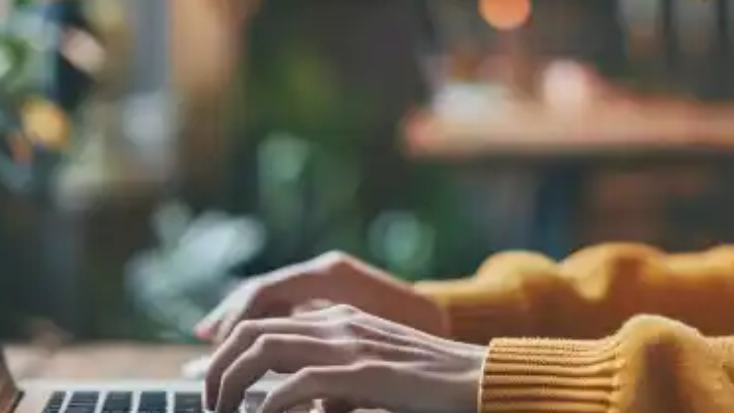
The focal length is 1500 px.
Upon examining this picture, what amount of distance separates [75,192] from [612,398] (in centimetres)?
215

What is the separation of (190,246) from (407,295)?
5.61 feet

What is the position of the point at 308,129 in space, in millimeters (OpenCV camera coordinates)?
(-145, -194, 3815)

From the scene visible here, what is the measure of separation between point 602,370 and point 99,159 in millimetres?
2327

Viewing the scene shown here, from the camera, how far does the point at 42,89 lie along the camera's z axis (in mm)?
2683

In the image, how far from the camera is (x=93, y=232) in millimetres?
2838

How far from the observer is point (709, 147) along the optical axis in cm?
375

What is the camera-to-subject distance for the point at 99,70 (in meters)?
2.70

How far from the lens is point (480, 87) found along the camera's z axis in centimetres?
392

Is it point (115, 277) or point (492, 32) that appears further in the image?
point (492, 32)

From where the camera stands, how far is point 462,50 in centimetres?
413

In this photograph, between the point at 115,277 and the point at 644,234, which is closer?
the point at 115,277

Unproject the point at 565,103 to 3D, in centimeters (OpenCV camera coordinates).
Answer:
(51, -26, 383)

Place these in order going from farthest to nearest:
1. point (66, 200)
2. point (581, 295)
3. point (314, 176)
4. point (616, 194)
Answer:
point (616, 194) > point (314, 176) > point (66, 200) > point (581, 295)

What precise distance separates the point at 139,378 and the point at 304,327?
1.04 feet

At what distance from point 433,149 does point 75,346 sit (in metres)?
2.59

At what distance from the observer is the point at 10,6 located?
210 cm

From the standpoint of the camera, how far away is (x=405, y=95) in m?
4.35

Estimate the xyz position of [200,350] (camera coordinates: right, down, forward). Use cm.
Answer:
(-14, 12, 131)

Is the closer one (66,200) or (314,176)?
(66,200)

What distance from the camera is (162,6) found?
3.51m

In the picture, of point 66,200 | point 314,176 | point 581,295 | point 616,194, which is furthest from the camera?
point 616,194

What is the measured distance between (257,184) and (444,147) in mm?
489
